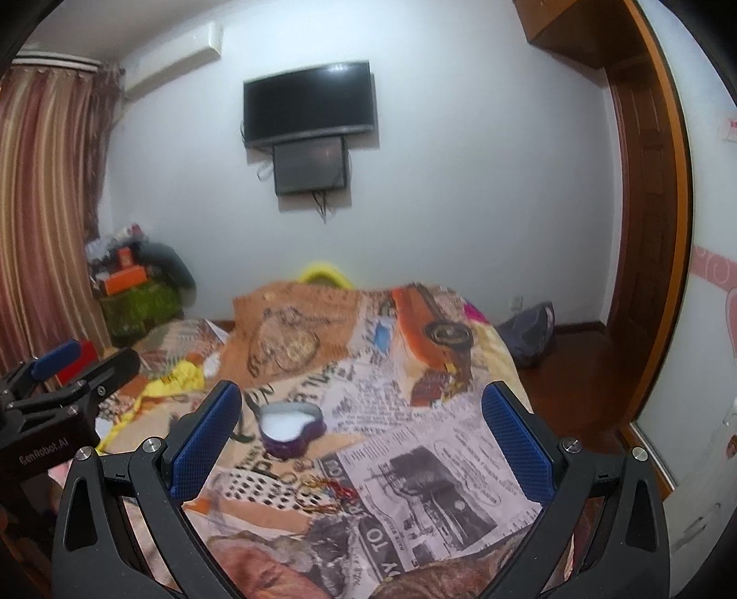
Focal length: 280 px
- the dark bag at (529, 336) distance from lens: 138 cm.
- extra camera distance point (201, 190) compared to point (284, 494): 121 cm.
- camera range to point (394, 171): 142 cm.
